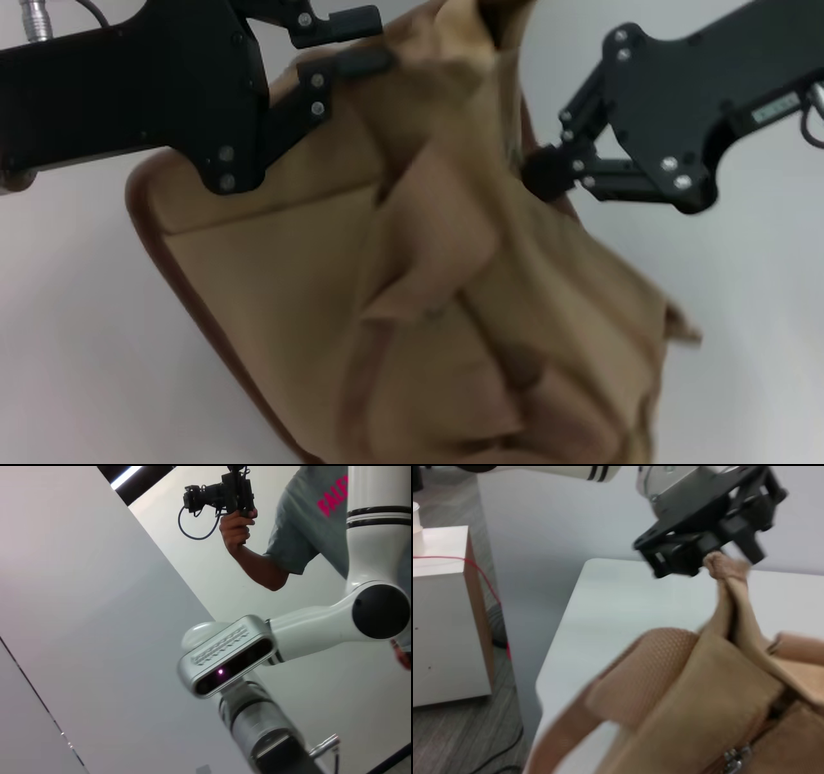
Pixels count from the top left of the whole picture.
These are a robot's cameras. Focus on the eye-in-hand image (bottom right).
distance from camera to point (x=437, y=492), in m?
3.492 m

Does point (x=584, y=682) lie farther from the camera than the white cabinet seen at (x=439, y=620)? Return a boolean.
false

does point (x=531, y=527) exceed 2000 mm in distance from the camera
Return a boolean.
false

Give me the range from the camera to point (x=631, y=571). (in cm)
80.2 cm

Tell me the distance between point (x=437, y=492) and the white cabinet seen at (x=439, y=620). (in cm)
266.8 cm

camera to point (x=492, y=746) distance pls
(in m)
1.384 m

